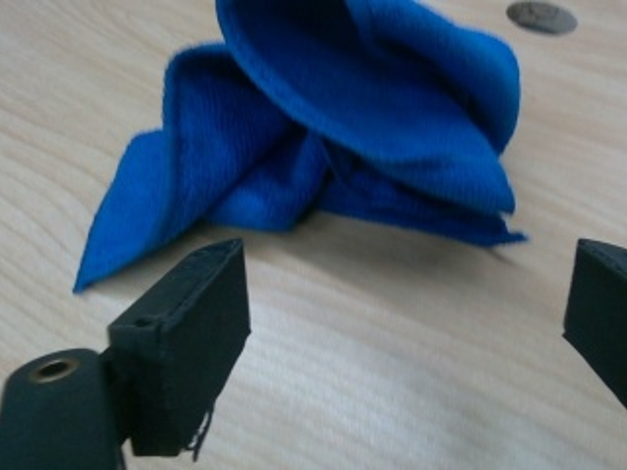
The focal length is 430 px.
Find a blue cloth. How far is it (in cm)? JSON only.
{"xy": [341, 112], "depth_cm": 13.7}
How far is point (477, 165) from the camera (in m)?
0.138
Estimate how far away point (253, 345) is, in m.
0.149
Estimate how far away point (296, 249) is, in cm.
17.3
